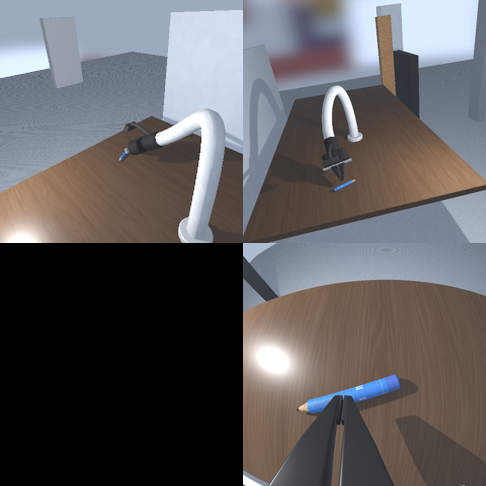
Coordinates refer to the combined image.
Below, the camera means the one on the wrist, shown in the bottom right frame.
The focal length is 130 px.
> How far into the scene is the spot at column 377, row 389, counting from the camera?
~0.109 metres
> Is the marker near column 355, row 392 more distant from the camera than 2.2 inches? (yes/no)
Yes
